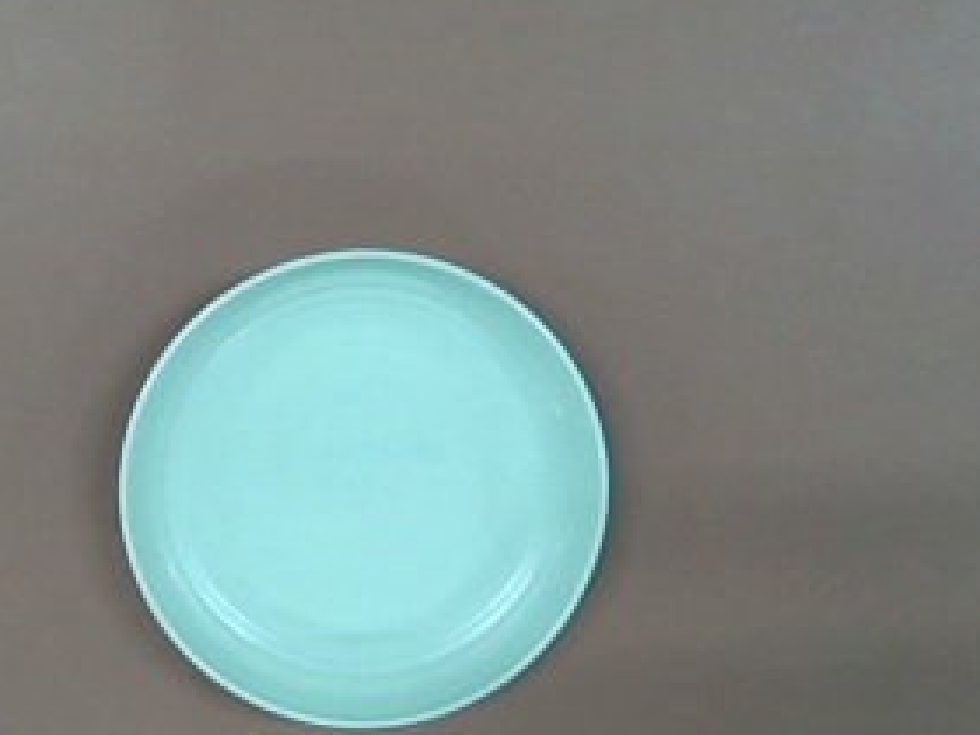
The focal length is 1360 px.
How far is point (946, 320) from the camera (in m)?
0.564
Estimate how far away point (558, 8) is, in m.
0.540
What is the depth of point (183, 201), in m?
0.552
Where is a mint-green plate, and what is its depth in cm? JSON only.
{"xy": [362, 477], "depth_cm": 56.9}
